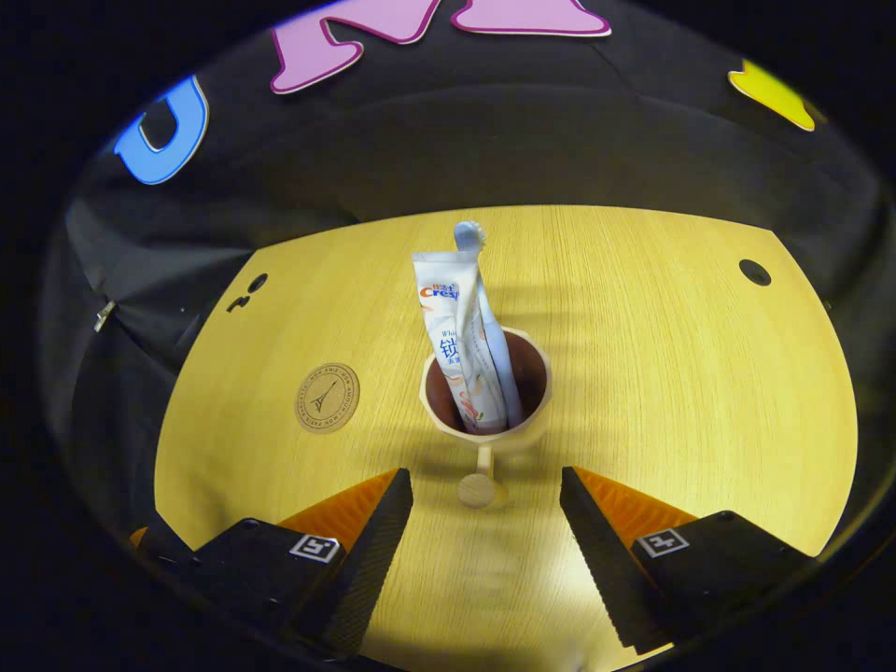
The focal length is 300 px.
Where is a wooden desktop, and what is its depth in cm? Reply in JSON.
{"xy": [675, 373], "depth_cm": 23.6}
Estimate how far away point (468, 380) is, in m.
0.17
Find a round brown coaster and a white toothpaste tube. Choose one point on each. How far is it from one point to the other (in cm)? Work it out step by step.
Round brown coaster: pixel (327, 398), depth ≈ 29.8 cm
White toothpaste tube: pixel (455, 336), depth ≈ 16.1 cm
Gap across the image ≈ 17.3 cm
Depth gap = 29.8 − 16.1 = 13.7 cm
Total distance = √(gap across the image² + depth gap²) = √(17.3² + 13.7²) = 22.1 cm
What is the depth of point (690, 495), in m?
0.17
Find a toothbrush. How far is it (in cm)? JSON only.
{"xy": [493, 345], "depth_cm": 17.4}
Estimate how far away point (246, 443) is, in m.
0.28
